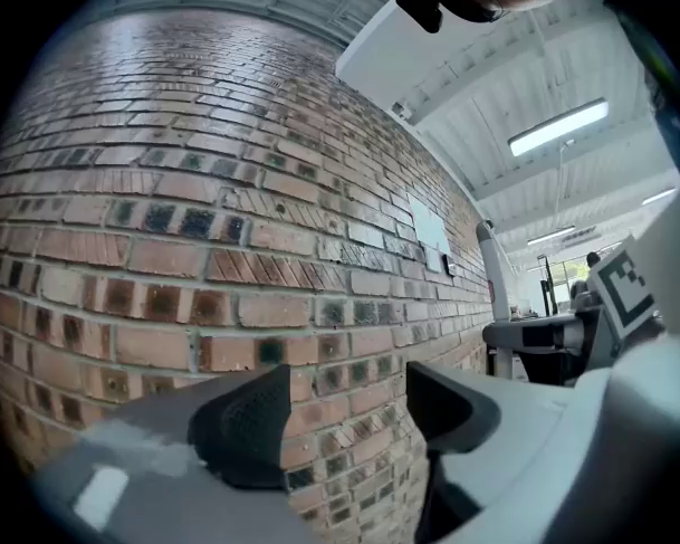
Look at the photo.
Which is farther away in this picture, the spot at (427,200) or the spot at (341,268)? The spot at (427,200), it's more distant.
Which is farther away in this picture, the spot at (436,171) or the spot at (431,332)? The spot at (436,171), it's more distant.
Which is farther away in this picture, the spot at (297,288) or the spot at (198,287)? The spot at (297,288), it's more distant.
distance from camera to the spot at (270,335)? The spot at (270,335) sits about 0.230 m away.
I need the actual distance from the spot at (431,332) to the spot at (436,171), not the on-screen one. Around 1.119 m.
